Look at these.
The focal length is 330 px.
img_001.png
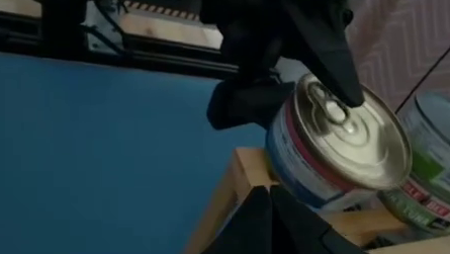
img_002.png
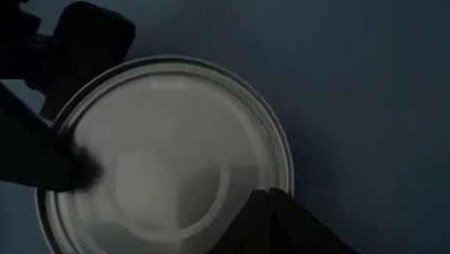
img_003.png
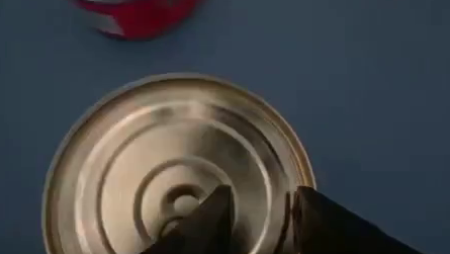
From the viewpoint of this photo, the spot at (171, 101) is 5 inches away.
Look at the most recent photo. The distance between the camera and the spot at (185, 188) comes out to 4 inches.
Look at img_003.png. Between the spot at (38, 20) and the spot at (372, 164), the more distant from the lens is the spot at (38, 20).
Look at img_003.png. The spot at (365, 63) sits 6 inches from the camera.
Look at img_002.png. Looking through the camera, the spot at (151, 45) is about 9 inches away.
